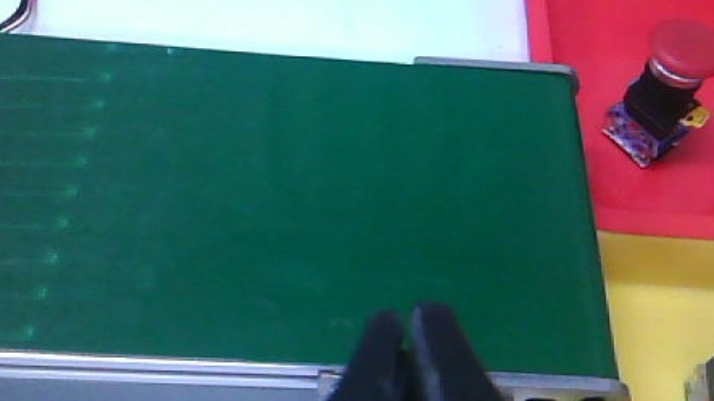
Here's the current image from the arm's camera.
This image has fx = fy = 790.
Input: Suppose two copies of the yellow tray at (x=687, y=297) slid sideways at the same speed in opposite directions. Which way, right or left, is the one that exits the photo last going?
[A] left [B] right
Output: [A] left
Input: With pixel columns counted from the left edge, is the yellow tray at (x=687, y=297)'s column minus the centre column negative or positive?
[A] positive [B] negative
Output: [A] positive
